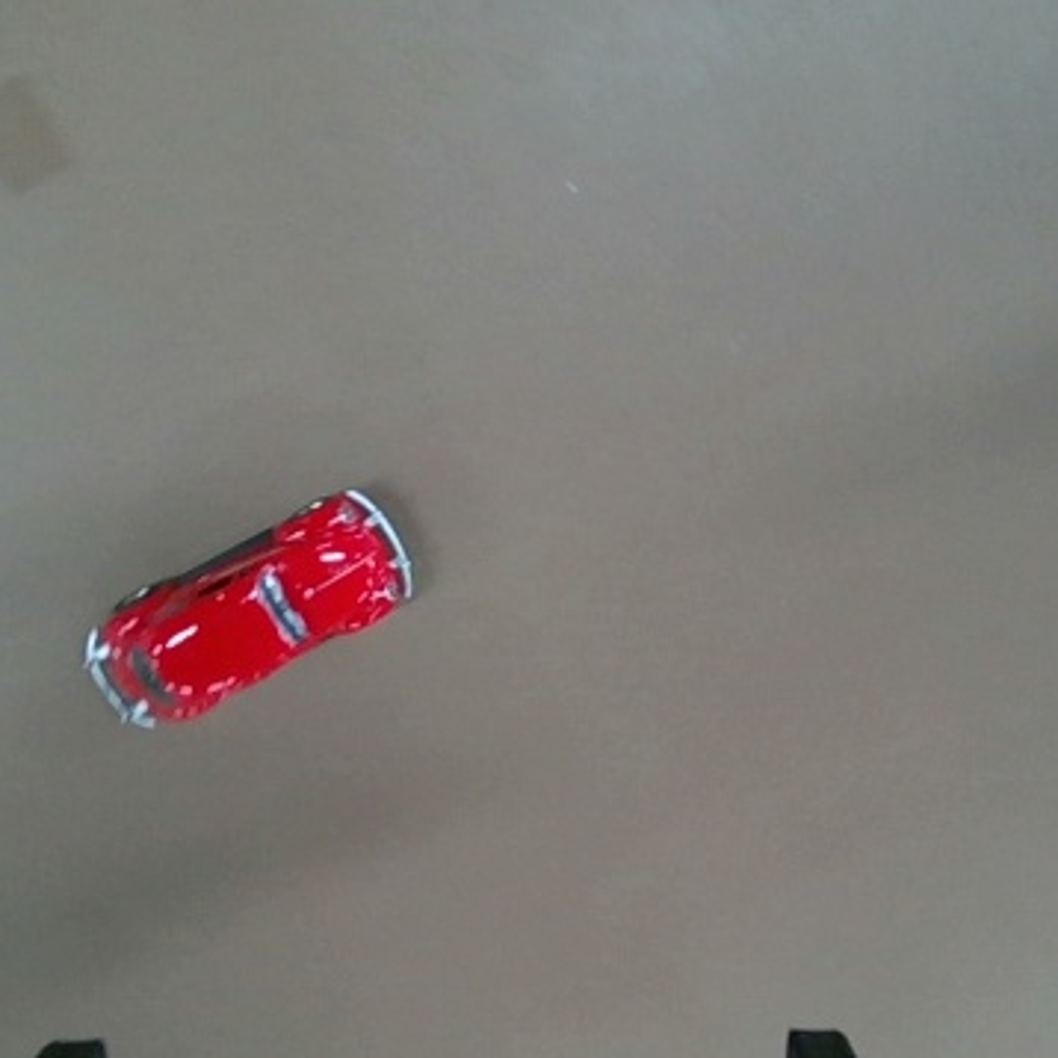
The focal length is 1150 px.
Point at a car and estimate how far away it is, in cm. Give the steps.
Pixel: (193, 639)
Edges: (99, 687), (400, 536)
Size in pixels = √((400 - 99)² + (687 - 536)²) = 337 px
Real size ≈ 12.1 cm
Distance = focal length · real size / size in pixels = 1150 · 12.1 / 337 = 41.3 cm
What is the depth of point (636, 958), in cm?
48.1
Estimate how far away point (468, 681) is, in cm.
43.5
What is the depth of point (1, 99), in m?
0.356
